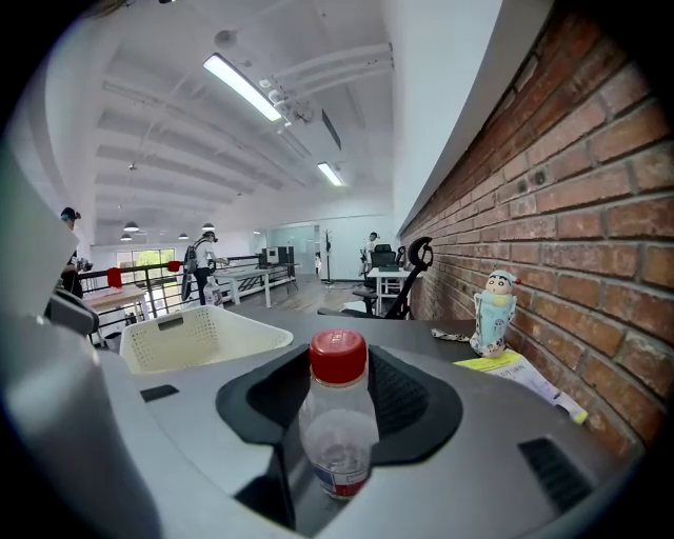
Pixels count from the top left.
Between the surface at (261, 143) and the surface at (375, 131), which is further from where the shot was taken?
(A) the surface at (261, 143)
(B) the surface at (375, 131)
Answer:
(A)
Please identify which of the surface at (359, 213) and the surface at (270, 256) is nearest the camera.
(A) the surface at (270, 256)
(B) the surface at (359, 213)
Answer:
(A)
From the camera's point of view, which is nearer: the surface at (239, 248) or the surface at (302, 294)?
(A) the surface at (302, 294)
(B) the surface at (239, 248)
Answer:
(A)
